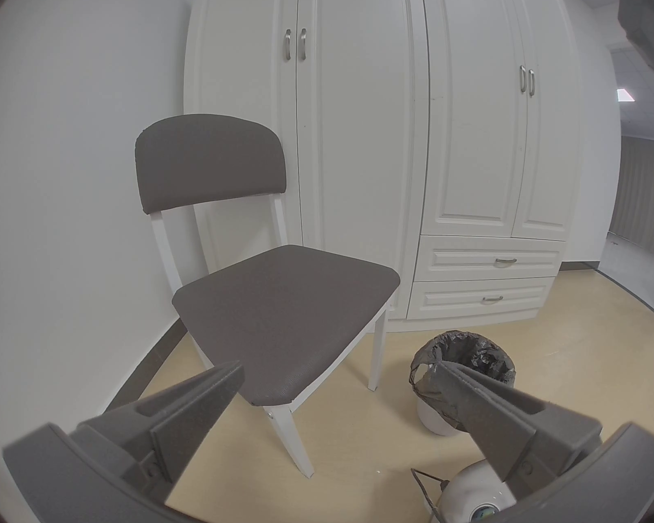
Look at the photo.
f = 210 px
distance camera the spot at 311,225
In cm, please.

68.7 cm.

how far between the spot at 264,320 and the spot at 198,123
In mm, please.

440 mm.

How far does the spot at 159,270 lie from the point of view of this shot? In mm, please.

739 mm.

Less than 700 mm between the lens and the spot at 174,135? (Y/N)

Y.

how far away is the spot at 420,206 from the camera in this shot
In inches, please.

25.0 in.

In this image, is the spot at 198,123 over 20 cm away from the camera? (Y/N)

Y.

